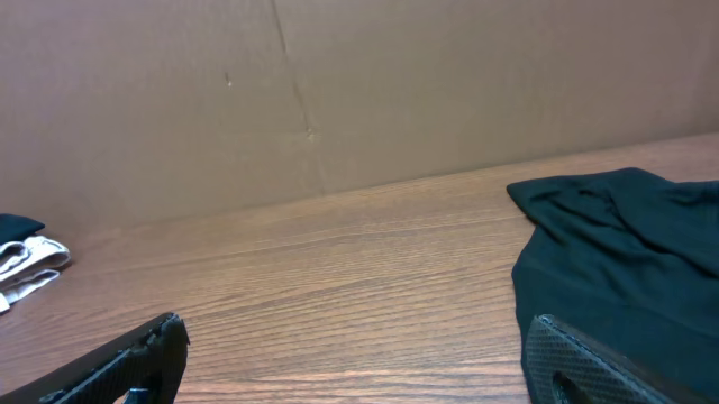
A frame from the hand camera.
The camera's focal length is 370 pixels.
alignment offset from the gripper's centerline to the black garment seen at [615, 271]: 9.3 inches right; 5.0 inches down
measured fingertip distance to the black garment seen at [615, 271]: 13.3 inches
